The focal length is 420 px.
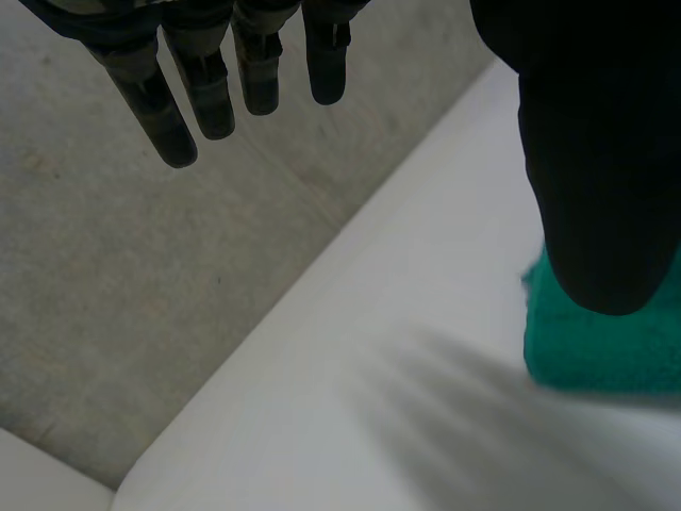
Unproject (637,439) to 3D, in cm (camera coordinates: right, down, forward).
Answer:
(13.8, 8.4, 19.3)

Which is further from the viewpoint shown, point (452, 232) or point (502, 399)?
point (452, 232)

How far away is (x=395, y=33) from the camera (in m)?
0.758

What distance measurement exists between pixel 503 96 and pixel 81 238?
2.248ft

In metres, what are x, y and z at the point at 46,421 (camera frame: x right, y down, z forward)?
(-0.447, 0.245, 0.626)

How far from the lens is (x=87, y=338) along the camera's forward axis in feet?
2.083

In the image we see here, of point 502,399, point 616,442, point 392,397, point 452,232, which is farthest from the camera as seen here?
point 452,232

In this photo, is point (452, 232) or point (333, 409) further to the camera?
point (452, 232)

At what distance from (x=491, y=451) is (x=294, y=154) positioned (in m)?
0.584

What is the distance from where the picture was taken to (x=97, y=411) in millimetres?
649

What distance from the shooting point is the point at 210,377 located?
2.296ft

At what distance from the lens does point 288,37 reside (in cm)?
69.4

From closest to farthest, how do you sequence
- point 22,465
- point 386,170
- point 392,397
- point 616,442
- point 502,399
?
point 616,442 → point 502,399 → point 392,397 → point 22,465 → point 386,170

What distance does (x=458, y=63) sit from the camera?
0.808 meters

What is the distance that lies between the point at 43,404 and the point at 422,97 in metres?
0.817

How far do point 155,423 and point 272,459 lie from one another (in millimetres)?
387

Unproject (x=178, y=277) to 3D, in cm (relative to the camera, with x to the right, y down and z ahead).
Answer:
(-26.3, 2.9, 67.1)

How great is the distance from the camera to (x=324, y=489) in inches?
12.23

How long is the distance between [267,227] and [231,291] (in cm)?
12.4

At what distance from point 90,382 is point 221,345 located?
202 mm

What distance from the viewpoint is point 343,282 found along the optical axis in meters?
0.577

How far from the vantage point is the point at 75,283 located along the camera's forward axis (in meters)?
0.622
